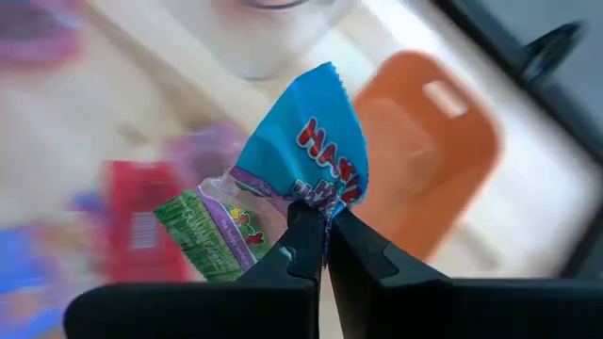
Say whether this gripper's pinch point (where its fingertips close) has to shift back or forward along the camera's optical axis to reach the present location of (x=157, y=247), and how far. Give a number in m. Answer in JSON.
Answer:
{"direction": "forward", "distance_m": 0.100}

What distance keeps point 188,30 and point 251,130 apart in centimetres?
9.5

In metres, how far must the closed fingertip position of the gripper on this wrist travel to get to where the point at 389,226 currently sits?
0.147

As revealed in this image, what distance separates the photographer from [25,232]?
19.7cm

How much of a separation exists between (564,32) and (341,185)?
0.313 meters

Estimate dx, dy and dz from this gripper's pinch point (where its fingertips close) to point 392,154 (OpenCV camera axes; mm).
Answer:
(65, -30, 143)

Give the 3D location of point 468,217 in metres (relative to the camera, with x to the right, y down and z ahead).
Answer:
(0.145, 0.042, 0.263)

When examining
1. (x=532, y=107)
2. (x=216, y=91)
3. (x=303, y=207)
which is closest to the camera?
(x=303, y=207)

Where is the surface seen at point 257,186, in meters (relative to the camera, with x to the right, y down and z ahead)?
(-0.015, 0.006, 0.108)

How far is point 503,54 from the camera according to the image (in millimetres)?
278

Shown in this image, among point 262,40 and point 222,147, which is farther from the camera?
point 262,40

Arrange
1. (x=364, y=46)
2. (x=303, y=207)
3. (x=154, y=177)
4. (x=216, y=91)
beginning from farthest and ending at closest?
(x=364, y=46)
(x=216, y=91)
(x=154, y=177)
(x=303, y=207)

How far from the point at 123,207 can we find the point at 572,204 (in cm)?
38.2

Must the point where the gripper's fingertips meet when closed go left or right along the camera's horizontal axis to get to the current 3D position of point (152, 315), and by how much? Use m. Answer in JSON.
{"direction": "left", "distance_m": 0.027}

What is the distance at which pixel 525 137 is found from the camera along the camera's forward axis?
28.6 centimetres

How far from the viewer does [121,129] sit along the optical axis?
0.731ft

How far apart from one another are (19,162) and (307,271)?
0.244m

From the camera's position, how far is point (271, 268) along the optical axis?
62 millimetres

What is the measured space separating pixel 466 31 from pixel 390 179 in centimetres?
16.5

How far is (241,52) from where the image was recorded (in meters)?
0.248

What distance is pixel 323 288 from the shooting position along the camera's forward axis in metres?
0.231

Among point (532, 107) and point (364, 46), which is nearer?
point (364, 46)

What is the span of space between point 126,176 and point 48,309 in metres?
0.093

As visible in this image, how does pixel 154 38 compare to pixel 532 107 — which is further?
pixel 532 107

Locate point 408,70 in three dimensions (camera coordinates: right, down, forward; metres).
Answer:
(0.078, -0.071, 0.222)

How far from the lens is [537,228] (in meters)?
0.273

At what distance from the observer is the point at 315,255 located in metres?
0.068
